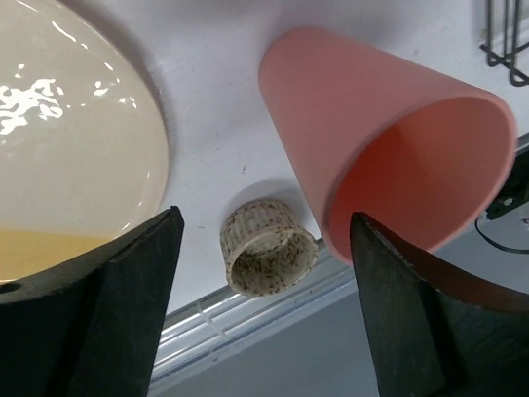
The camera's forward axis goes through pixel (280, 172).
Give me the signed offset of the tapered pink cup from the camera along each of the axes x forward, y left, z up, in millimetres.
=> 217, -62, 18
